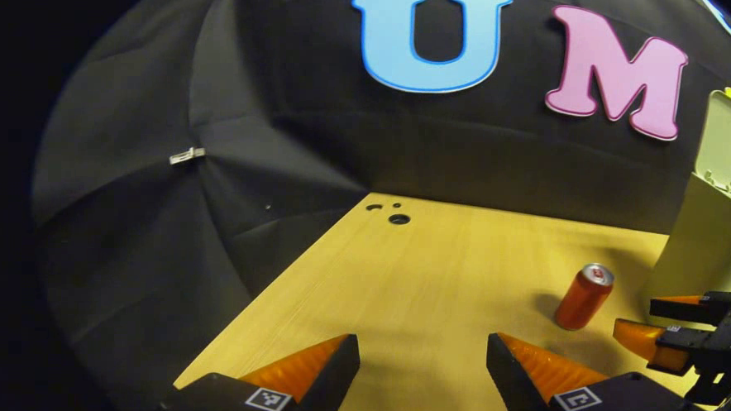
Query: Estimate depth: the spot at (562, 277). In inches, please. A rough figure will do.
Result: 15 inches
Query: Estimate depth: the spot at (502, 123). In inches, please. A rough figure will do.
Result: 19 inches
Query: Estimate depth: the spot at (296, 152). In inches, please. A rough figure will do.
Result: 28 inches
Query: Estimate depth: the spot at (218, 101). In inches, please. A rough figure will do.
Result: 22 inches
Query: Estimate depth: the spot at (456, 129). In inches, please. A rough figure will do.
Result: 22 inches
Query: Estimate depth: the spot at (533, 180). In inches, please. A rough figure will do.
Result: 21 inches
